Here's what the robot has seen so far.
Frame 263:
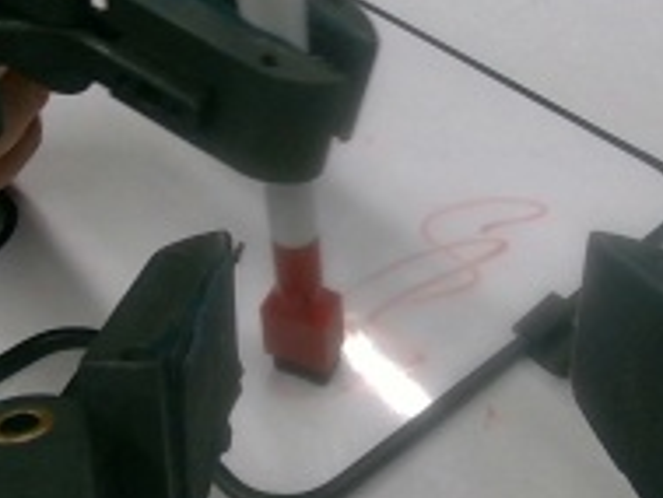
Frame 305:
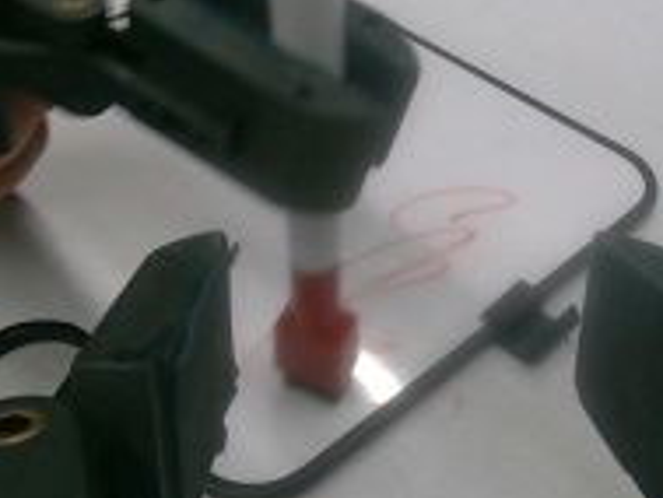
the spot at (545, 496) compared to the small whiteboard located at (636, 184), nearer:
the spot at (545, 496)
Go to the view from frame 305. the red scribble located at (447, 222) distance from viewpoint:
8.6 in
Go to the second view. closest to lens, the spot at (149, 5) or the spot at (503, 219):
the spot at (149, 5)
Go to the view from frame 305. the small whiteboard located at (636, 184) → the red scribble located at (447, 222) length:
2.4 in
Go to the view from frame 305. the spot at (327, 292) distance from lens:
5.9 in
